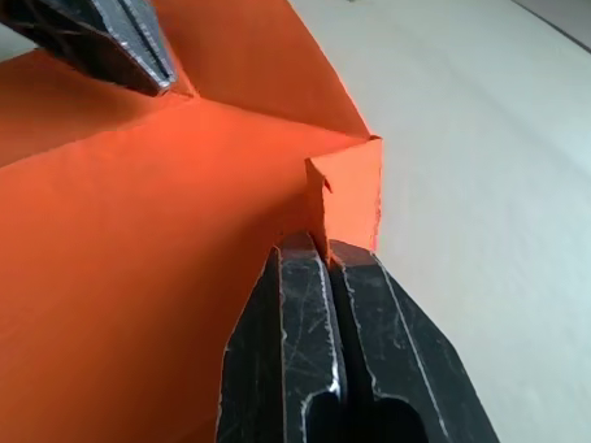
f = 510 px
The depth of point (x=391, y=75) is 0.148 m.
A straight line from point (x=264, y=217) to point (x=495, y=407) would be 0.062 m long.
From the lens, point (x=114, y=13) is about 0.111 m away.
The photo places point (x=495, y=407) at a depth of 0.102 m.
